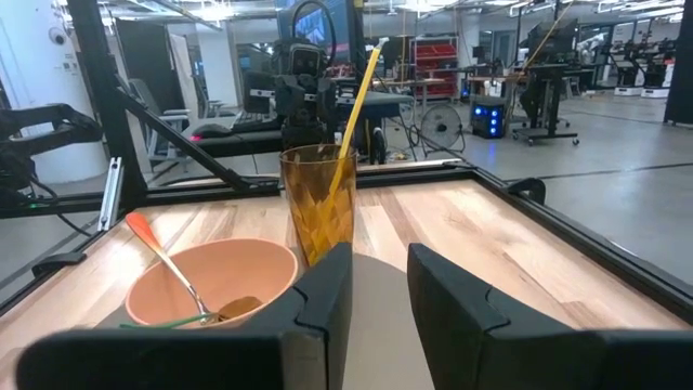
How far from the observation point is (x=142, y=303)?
0.980 ft

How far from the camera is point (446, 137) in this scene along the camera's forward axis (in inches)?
168.33

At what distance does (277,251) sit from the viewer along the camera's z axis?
14.41 inches

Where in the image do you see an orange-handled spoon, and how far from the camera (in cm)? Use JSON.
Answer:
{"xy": [162, 255], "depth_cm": 34.9}

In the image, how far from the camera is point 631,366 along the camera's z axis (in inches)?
1.38

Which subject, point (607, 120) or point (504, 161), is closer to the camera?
point (504, 161)

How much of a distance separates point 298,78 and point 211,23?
4.673 metres

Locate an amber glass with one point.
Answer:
[321, 200]

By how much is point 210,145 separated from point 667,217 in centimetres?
288.8

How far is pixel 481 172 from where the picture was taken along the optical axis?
0.761 m

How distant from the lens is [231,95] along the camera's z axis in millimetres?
4678

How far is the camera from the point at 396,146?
4066mm

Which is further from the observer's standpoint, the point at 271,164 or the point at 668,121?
the point at 668,121

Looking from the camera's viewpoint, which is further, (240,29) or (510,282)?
(240,29)

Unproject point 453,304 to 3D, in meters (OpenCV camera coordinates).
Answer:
(0.021, 0.022, 0.070)

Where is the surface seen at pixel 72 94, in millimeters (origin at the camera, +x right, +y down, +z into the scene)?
(-2769, -1009, 3468)

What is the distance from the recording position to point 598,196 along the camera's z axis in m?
2.700

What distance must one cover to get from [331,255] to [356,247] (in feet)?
1.376

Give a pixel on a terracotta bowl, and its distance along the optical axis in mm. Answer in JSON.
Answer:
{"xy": [217, 276], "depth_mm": 375}

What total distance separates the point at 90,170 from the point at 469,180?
443.0 cm
